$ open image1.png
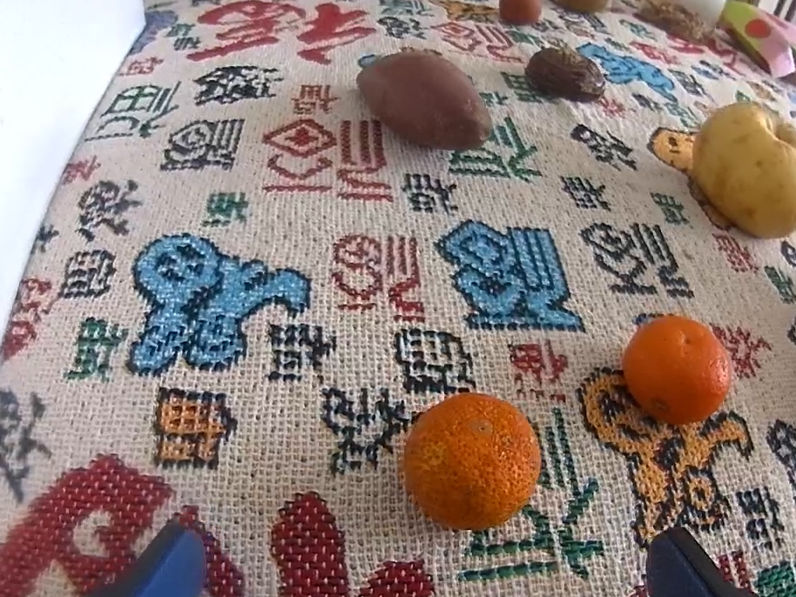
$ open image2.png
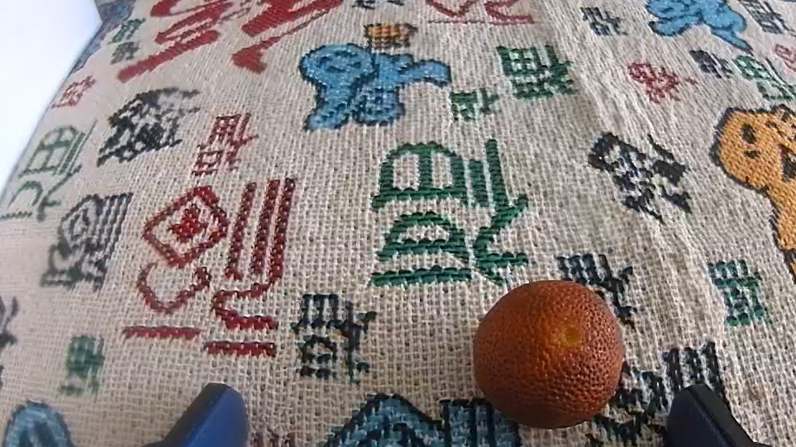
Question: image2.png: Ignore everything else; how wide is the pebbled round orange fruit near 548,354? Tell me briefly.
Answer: The real-world width of the pebbled round orange fruit near 548,354 is close to 31 mm.

